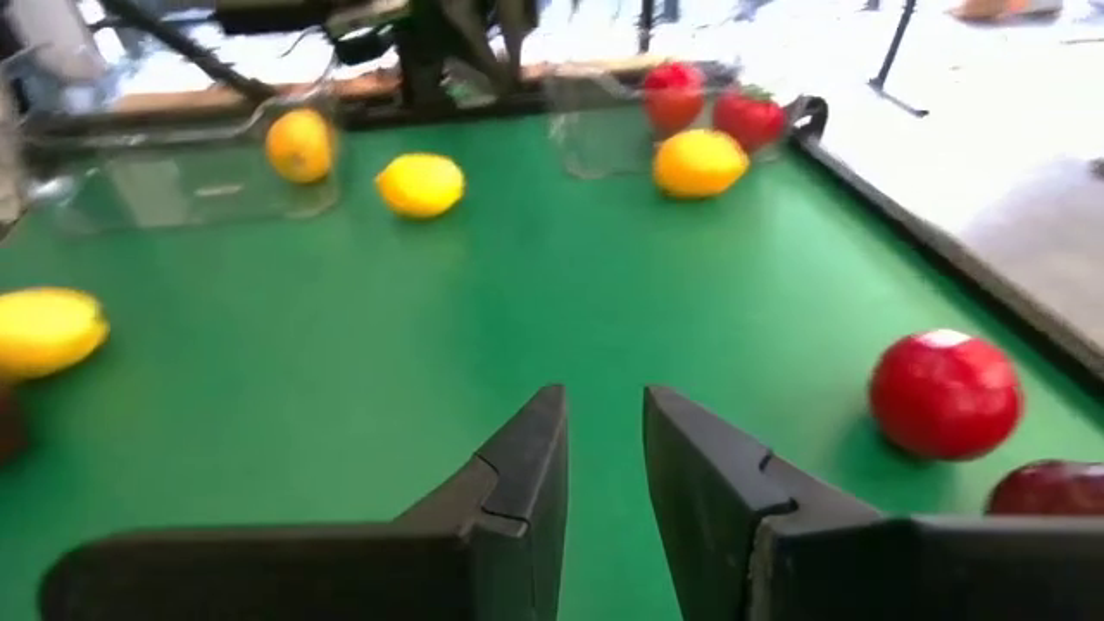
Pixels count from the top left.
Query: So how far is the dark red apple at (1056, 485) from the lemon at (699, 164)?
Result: around 32.9 centimetres
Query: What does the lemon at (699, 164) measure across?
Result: around 8.1 centimetres
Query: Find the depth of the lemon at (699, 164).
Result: around 47.8 centimetres
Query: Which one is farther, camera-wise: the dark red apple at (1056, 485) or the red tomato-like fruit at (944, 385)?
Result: the red tomato-like fruit
